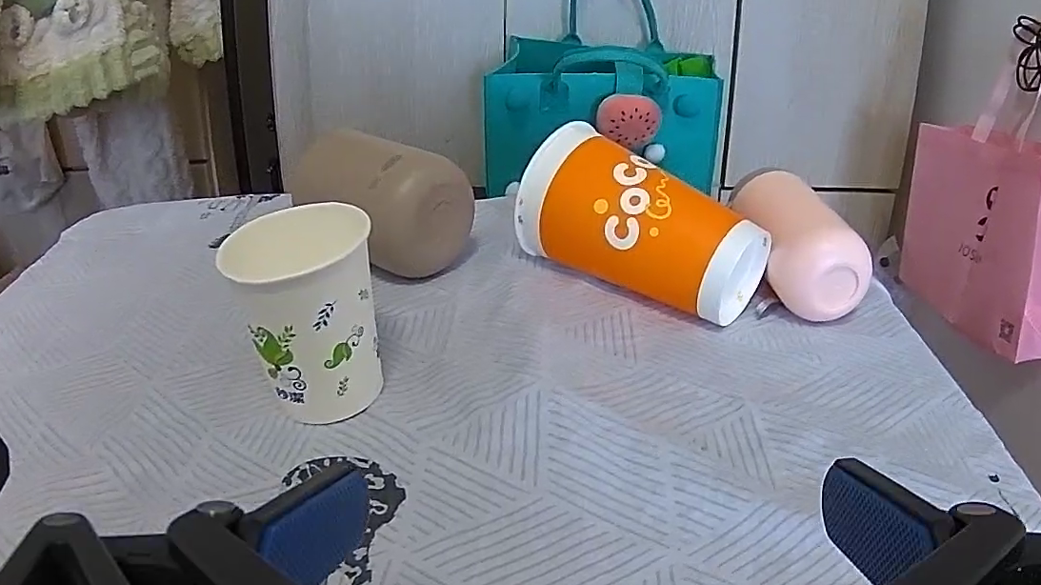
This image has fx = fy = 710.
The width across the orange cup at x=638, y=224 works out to 7.0 centimeters.
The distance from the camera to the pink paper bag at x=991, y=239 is 82.0 centimeters.
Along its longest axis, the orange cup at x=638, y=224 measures 14.8 centimeters.
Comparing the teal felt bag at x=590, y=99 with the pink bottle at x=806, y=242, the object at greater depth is the teal felt bag.
